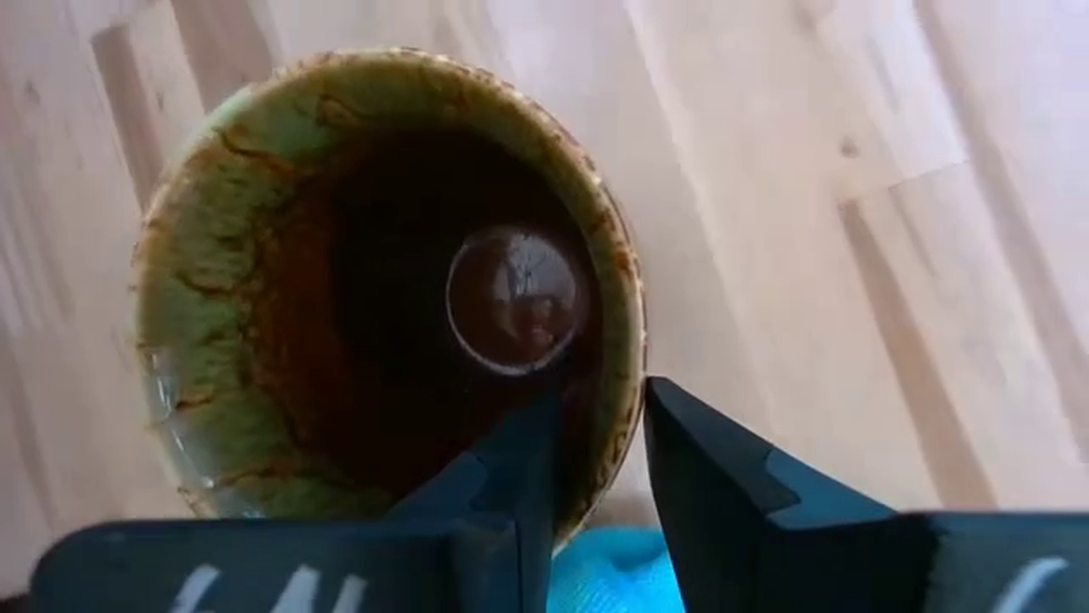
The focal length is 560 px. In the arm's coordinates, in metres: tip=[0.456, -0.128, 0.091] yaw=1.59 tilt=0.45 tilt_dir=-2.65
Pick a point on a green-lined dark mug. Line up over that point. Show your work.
Green-lined dark mug: at (380, 154)
Going straight down, the gripper lands at: (606, 403)
Offset right in the image ≈ -0.053 m
Offset up in the image ≈ 0.055 m
Image right, in the arm's axes = (cos(yaw), sin(yaw)) = (cos(1.59), sin(1.59)) = (-0.019, 1.000)
Image up, in the arm's axes = (-sin(yaw), cos(yaw)) = (-1.000, -0.019)
Move = offset right × image right + offset up × image up = -0.053 × (-0.019, 1.000) + 0.055 × (-1.000, -0.019) = (-0.054, -0.054) m
New position = tip + move = (0.456, -0.128) + (-0.054, -0.054) = (0.402, -0.182) m
Length of the move = √((-0.054)² + (-0.054)²) = 0.076 m
Lined up already (within 0.02 m)? 0.076 ≥ 0.02, so no
